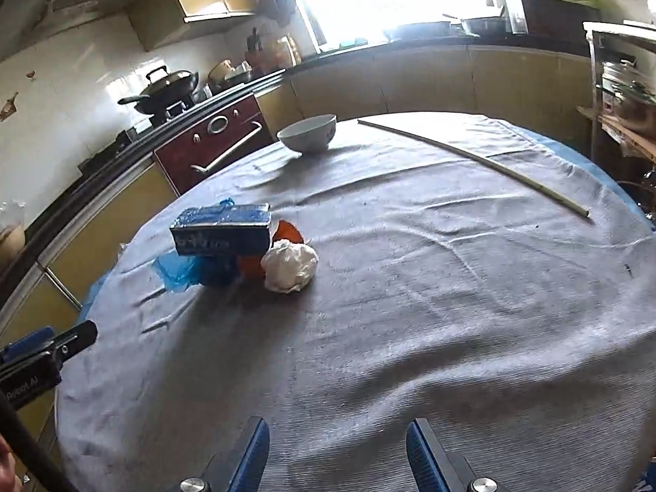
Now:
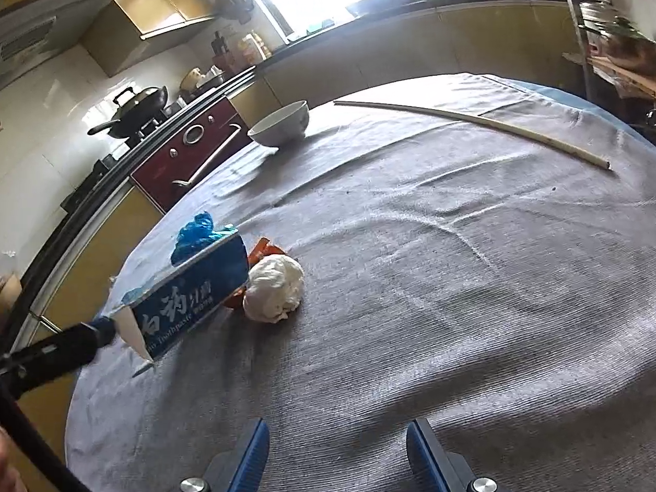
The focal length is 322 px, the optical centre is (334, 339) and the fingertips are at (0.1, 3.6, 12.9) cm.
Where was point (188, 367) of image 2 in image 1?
[201, 325]
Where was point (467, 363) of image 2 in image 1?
[450, 342]
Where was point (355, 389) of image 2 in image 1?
[360, 354]
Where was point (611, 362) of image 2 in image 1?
[563, 354]
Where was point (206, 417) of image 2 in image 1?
[216, 368]
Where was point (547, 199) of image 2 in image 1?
[529, 234]
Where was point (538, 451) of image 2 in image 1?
[501, 410]
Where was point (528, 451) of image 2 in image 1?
[493, 409]
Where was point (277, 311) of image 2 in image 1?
[290, 283]
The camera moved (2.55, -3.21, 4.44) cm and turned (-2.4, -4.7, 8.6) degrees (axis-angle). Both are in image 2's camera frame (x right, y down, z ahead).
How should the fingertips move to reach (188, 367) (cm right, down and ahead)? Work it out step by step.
Same point in image 1: (201, 325)
Lens distortion: too large to triangulate
Estimated depth ~ 26.5 cm
Right of the camera ~ -13.0 cm
Down from the camera ~ 2.5 cm
From the fingertips = (right, down, depth) - fingertips = (-13.0, 2.5, 26.5) - (0.1, 3.6, 12.9) = (-13.1, -1.1, 13.6) cm
Between the fingers? no
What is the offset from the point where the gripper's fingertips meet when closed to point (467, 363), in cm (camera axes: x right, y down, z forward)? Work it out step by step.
Same point in image 1: (450, 342)
Lens distortion: small
Corrected for the turn = (450, 342) rotated by (2.4, 4.7, -8.6) degrees = (479, 308)
Disparity in y = 308 - 363 = -55 px
Pixels from centre = 308 - 339 = -31 px
Depth = (focal length * move down - pixels from centre * move ahead) / disparity = (322 * (-3.21) - (-31) * 4.44) / (-55) = (-1033.62 - (-137.64)) / (-55) = -895.98 / (-55) = 16.3 cm
Right of the camera ~ 7.1 cm
Down from the camera ~ 1.3 cm
From the fingertips = (right, down, depth) - fingertips = (7.1, 1.3, 16.3) - (0.1, 3.6, 12.9) = (7.0, -2.3, 3.4) cm
Between the fingers? no
